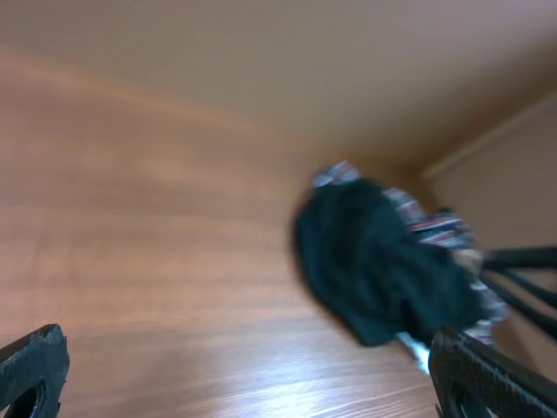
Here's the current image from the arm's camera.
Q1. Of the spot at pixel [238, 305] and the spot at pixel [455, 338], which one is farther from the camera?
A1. The spot at pixel [238, 305] is more distant.

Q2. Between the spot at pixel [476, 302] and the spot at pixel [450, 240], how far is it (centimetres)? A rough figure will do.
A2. About 13cm, straight-line.

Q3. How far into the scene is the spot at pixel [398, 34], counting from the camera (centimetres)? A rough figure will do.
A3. About 64cm.

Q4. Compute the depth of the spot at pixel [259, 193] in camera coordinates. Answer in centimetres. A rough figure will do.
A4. Depth: 62cm.

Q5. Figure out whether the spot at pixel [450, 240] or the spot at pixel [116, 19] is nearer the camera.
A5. The spot at pixel [116, 19] is closer.

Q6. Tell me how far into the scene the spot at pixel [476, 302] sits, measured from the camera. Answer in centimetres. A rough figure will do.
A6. 62cm, roughly.

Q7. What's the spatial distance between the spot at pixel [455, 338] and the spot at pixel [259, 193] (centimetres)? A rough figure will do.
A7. Straight line: 54cm.

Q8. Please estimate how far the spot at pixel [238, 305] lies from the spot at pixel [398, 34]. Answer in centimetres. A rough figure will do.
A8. The distance is about 51cm.

